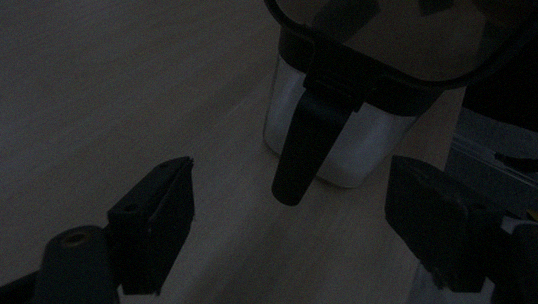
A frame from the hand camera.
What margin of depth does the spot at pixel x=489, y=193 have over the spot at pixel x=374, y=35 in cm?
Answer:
90.5 cm.
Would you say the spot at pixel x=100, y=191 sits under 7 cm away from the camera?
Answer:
No.
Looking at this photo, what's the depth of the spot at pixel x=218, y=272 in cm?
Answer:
12.9 cm.
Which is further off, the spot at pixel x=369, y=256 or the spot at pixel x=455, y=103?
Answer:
The spot at pixel x=455, y=103.
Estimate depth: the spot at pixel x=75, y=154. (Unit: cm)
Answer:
15.4 cm.
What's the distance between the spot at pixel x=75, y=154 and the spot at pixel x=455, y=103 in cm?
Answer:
28.7 cm.
